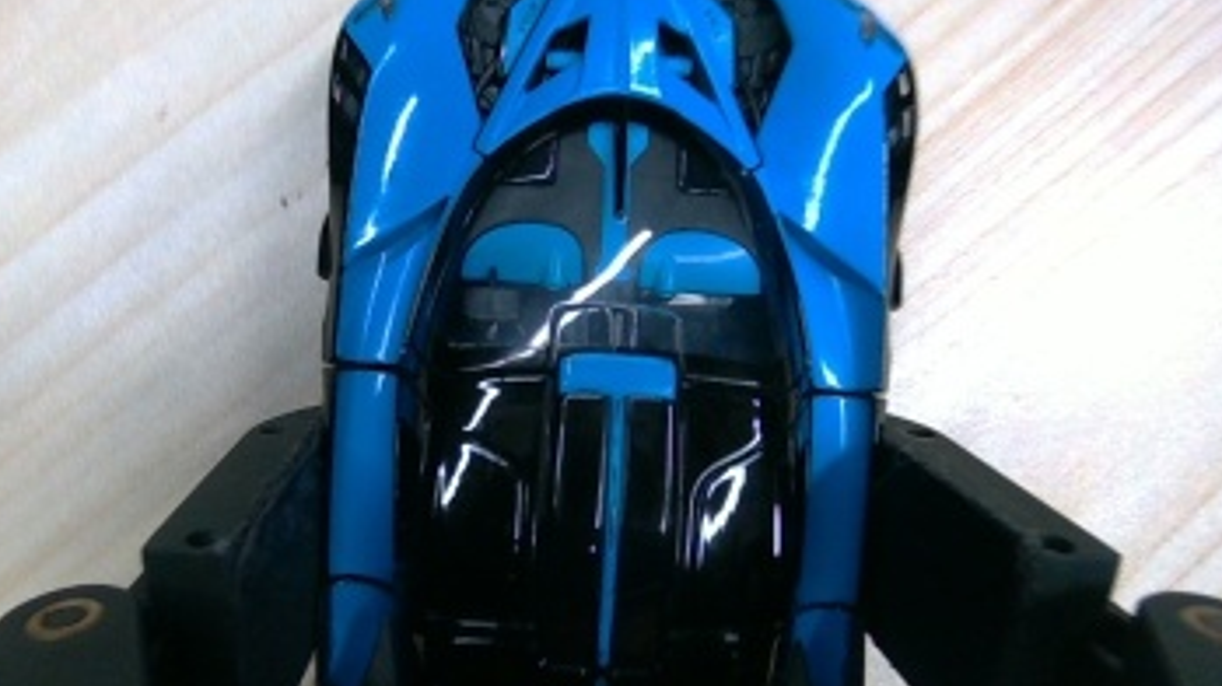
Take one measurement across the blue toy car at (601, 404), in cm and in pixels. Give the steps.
Real span ≈ 5.9 cm
Opposite edges: (325, 394), (882, 416)
Span in pixels = √((882 − 325)² + (416 − 394)²) = 557 px
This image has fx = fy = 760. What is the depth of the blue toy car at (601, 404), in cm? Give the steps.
Distance = focal length × real span ÷ span in pixels = 760 × 5.9 ÷ 557 = 8.1 cm
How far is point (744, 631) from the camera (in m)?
0.078
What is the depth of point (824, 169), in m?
0.078
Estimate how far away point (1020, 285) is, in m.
0.109
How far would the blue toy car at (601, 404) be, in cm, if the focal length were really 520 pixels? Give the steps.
Distance = focal length × real span ÷ span in pixels = 520 × 5.9 ÷ 557 = 5.5 cm
